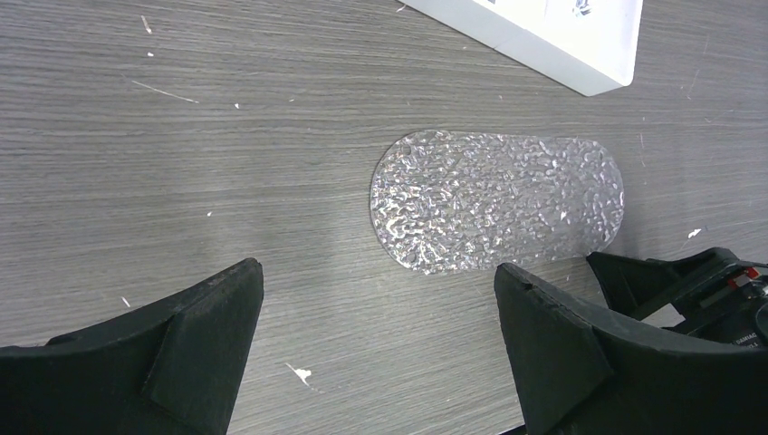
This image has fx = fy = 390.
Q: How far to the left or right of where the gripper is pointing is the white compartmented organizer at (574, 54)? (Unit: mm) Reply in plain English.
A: Measured left/right from the fingertips, the white compartmented organizer at (574, 54) sits 166 millimetres to the right.
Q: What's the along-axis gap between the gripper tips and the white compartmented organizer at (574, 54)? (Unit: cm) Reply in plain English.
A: The axial distance from the jaws to the white compartmented organizer at (574, 54) is 23.9 centimetres.
